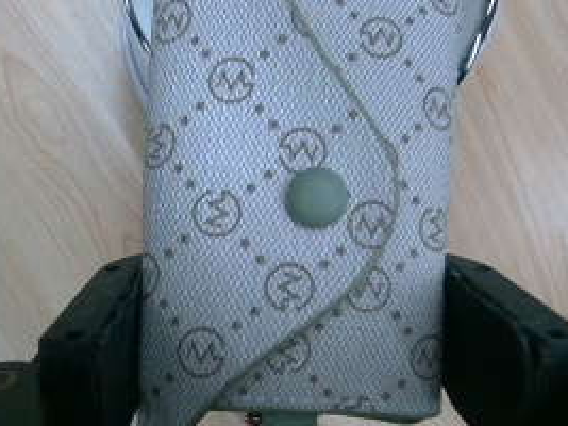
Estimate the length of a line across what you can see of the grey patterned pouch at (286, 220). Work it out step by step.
True size ≈ 5.4 cm
Opposite edges: (146, 217), (446, 225)
Size in the image = √((446 − 146)² + (225 − 217)²) = 300 px
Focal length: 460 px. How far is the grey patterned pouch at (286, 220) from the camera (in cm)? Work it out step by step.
Depth = focal length × true size / size in the image = 460 × 5.4 / 300 = 8.3 cm
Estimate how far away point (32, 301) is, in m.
0.216
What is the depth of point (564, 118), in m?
0.280
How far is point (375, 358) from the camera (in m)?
0.081
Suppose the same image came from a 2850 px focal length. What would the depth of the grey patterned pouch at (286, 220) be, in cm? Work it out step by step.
Depth = focal length × true size / size in the image = 2850 × 5.4 / 300 = 51.3 cm
